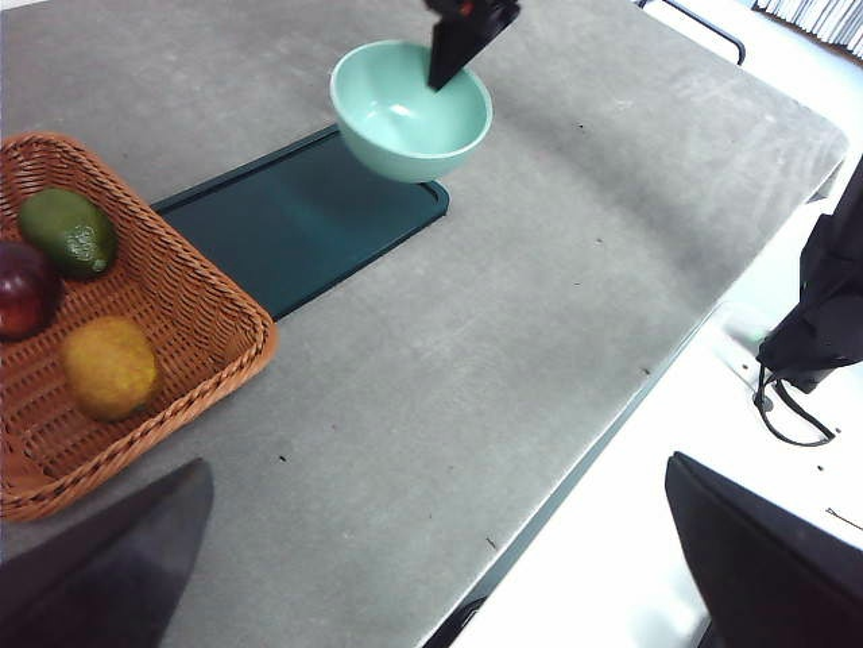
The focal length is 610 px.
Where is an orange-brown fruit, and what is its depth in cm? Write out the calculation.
Location: (108, 369)
Edge pixels: (88, 321), (133, 411)
Size in the image = √((133 − 88)² + (411 − 321)²) = 101 px
Physical size ≈ 6.8 cm
Depth = focal length × physical size / size in the image = 610 × 6.8 / 101 = 41.1 cm
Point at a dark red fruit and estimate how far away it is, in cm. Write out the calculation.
Location: (22, 286)
Edge pixels: (31, 246), (31, 335)
Size in the image = 335 − 246 = 89 px
Physical size ≈ 6.2 cm
Depth = focal length × physical size / size in the image = 610 × 6.2 / 89 = 42.5 cm
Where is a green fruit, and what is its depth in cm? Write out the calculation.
Location: (68, 232)
Edge pixels: (34, 194), (108, 268)
Size in the image = √((108 − 34)² + (268 − 194)²) = 105 px
Physical size ≈ 7.6 cm
Depth = focal length × physical size / size in the image = 610 × 7.6 / 105 = 44.2 cm
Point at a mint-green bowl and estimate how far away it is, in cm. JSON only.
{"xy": [409, 111], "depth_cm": 56.4}
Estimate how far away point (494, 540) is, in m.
0.430
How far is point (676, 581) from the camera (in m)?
0.439
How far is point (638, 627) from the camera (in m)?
0.416
